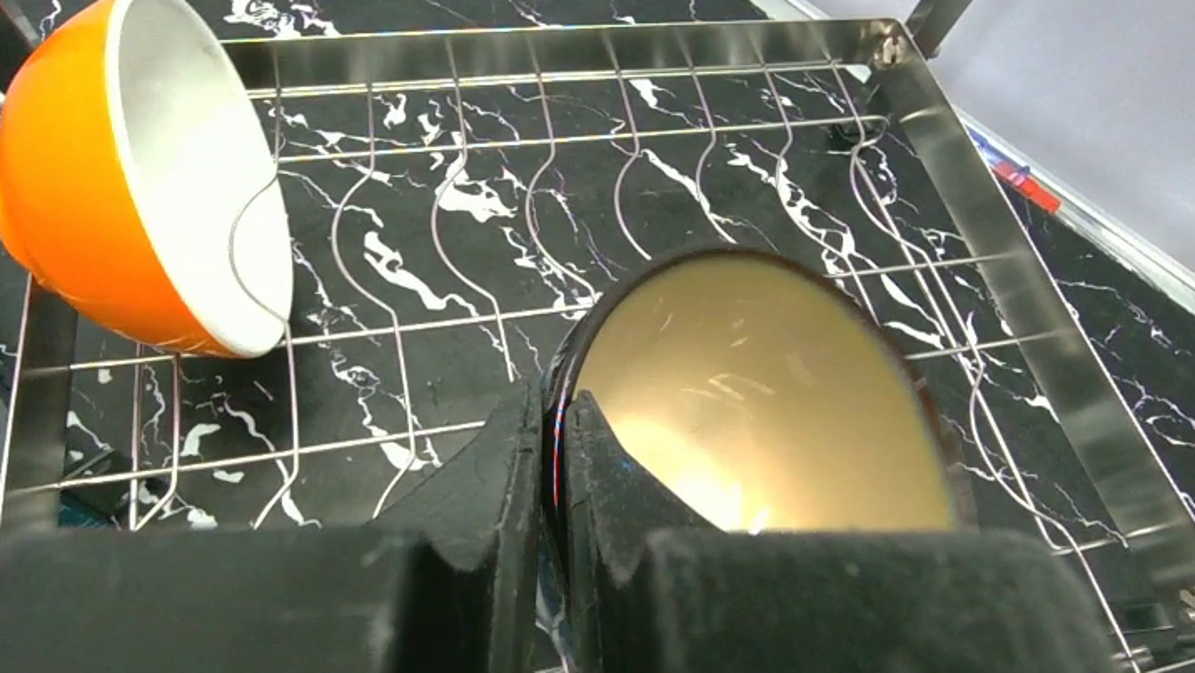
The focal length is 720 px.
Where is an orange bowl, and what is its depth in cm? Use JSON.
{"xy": [129, 166], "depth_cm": 17.5}
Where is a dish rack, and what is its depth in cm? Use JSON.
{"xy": [551, 62], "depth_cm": 39.6}
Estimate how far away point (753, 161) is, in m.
0.389
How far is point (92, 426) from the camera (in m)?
0.278
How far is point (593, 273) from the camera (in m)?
0.343
